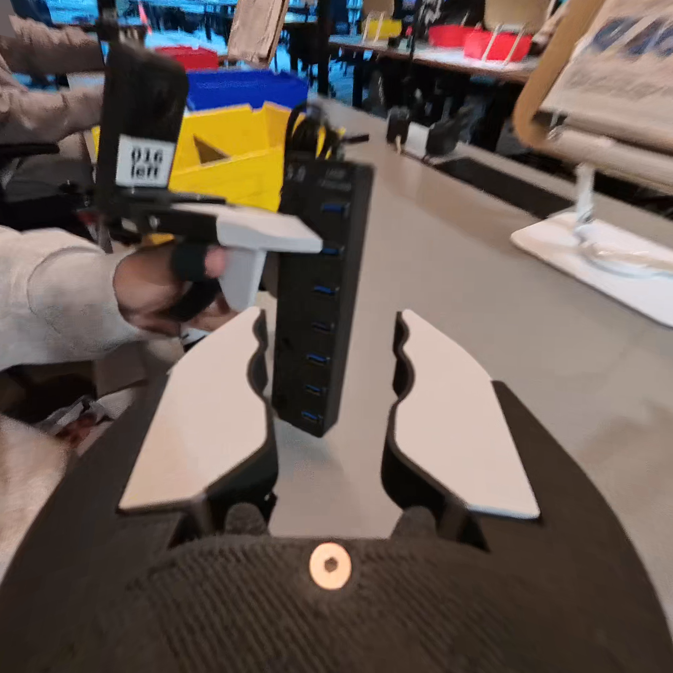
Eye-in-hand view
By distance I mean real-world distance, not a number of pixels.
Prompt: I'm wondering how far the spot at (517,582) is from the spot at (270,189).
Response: 48.3 centimetres

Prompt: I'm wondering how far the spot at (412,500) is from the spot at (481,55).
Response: 253.3 centimetres

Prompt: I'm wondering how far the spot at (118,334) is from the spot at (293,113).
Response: 20.5 centimetres

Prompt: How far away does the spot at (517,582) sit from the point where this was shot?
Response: 5.0 centimetres

